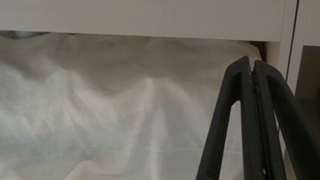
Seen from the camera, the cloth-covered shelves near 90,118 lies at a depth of 822 millimeters.
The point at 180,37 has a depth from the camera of 558 millimeters.
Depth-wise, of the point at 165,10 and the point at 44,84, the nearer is the point at 165,10.
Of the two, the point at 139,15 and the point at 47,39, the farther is the point at 47,39.
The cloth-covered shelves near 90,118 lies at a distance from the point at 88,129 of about 28 millimeters.
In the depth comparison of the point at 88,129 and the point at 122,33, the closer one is the point at 122,33.
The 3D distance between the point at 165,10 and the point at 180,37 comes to 48 millimeters.
